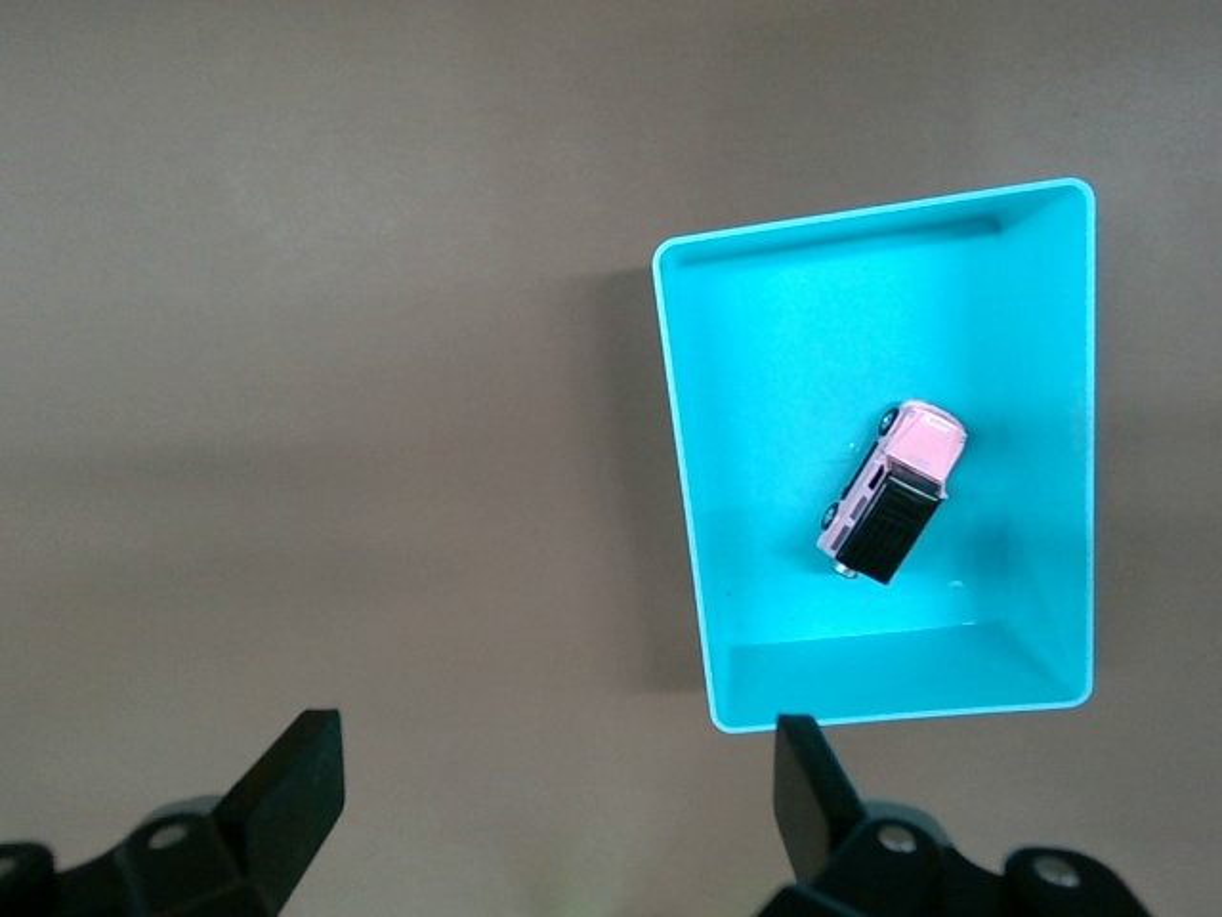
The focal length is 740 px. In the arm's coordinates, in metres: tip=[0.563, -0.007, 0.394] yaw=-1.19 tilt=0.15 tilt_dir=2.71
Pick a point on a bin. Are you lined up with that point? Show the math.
Bin: pixel (764, 440)
Where the gripper would land: (653, 426)
Offset right in the picture: about 0.082 m
Offset up in the picture: about -0.010 m
Picture right, in the arm's axes = (cos(yaw), sin(yaw)) = (cos(-1.19), sin(-1.19)) = (0.372, -0.928)
Picture up, in the arm's axes = (-sin(yaw), cos(yaw)) = (0.928, 0.372)
Move = offset right * picture right + offset up * picture up = 0.082 * (0.372, -0.928) + (-0.010) * (0.928, 0.372) = (0.021, -0.080) m
Target = tip + move = (0.563, -0.007) + (0.021, -0.080) = (0.584, -0.087) m
Length of the move = sqrt(0.021^2 + (-0.080)^2) = 0.083 m
Lined up (within 0.02 m)? 0.083 >= 0.02, so no
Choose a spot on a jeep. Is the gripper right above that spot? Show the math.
Jeep: pixel (892, 490)
Where the gripper would land: (653, 426)
Offset right in the picture: about 0.161 m
Offset up in the picture: about -0.032 m
Picture right, in the arm's axes = (cos(yaw), sin(yaw)) = (cos(-1.19), sin(-1.19)) = (0.372, -0.928)
Picture up, in the arm's axes = (-sin(yaw), cos(yaw)) = (0.928, 0.372)
Move = offset right * picture right + offset up * picture up = 0.161 * (0.372, -0.928) + (-0.032) * (0.928, 0.372) = (0.030, -0.161) m
Target = tip + move = (0.563, -0.007) + (0.030, -0.161) = (0.593, -0.168) m
Length of the move = sqrt(0.030^2 + (-0.161)^2) = 0.164 m
Lined up (within 0.02 m)? 0.164 >= 0.02, so no
